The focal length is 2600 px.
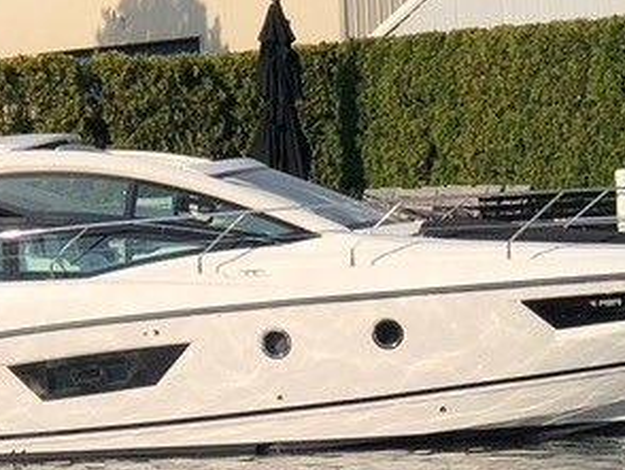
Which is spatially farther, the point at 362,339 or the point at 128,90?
the point at 128,90

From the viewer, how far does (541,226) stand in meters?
18.9

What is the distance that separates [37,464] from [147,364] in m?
1.15

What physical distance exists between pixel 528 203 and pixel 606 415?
464 centimetres

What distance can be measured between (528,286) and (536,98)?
795cm

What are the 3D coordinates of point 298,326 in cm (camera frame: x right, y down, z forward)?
(-10, 63, 1804)

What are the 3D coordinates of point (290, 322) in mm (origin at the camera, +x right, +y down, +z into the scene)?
(-155, 604, 18040)

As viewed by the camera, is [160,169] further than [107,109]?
No

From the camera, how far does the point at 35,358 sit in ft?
60.3

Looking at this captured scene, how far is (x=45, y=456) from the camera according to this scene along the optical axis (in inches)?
739

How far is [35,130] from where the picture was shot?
25.7m

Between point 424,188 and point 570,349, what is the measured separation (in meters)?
7.65

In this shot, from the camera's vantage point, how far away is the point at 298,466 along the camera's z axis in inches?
699

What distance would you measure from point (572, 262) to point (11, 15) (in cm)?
3095

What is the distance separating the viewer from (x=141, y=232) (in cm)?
1845

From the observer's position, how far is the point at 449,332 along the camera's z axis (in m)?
17.9

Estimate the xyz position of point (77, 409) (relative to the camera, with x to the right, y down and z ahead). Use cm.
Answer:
(-168, 124, 1851)

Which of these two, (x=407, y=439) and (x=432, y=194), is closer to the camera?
(x=407, y=439)

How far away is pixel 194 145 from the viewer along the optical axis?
2618 cm

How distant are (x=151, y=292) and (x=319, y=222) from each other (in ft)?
4.34

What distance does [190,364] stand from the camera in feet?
59.9
